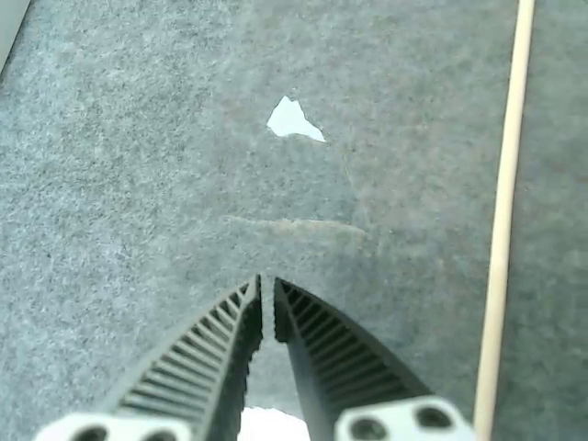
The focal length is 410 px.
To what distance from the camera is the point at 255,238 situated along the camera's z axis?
183 mm

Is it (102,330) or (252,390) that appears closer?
(252,390)

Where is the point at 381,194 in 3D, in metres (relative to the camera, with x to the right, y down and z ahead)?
(0.037, -0.011, 0.173)

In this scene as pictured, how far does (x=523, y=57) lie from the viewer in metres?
0.171

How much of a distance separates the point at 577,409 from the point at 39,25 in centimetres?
33.6

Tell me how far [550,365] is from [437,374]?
0.122 ft

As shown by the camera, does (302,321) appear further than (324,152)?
No

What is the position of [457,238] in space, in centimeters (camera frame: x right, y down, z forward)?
(6.3, 0.7, 16.0)

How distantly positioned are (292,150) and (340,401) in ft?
0.420

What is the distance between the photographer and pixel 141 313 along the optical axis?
0.615 feet

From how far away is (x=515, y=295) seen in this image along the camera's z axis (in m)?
0.150

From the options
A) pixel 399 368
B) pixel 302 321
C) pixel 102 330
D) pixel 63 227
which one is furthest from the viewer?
pixel 63 227

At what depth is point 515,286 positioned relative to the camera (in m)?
0.151

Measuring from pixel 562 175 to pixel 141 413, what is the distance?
160 millimetres

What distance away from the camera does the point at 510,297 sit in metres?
0.151

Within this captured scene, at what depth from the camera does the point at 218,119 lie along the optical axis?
20.4 cm

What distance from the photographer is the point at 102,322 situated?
19.1cm

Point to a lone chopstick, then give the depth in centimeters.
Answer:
(502,229), 15.7 centimeters
